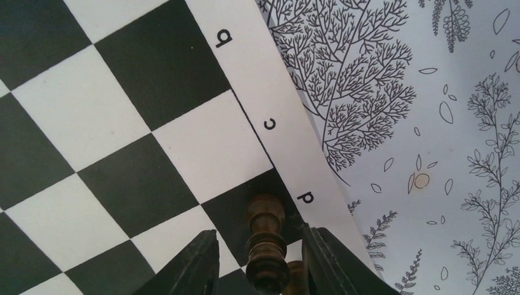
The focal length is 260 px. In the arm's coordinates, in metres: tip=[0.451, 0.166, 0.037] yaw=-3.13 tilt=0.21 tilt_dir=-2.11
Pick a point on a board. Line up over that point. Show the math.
Board: at (156, 125)
Where the gripper would land: (266, 243)
Error right in the picture ≈ -0.042 m
Error up in the picture ≈ 0.040 m
Picture right, in the arm's axes = (cos(yaw), sin(yaw)) = (cos(-3.13), sin(-3.13)) = (-1.000, -0.012)
Picture up, in the arm's axes = (-sin(yaw), cos(yaw)) = (0.012, -1.000)
Move = error right × picture right + error up × picture up = -0.042 × (-1.000, -0.012) + 0.040 × (0.012, -1.000) = (0.042, -0.039) m
New position = tip + move = (0.451, 0.166) + (0.042, -0.039) = (0.493, 0.127) m
Length of the move = √(0.042² + (-0.039)²) = 0.057 m
Lined up before the move (within 0.02 m)? 0.057 ≥ 0.02, so no
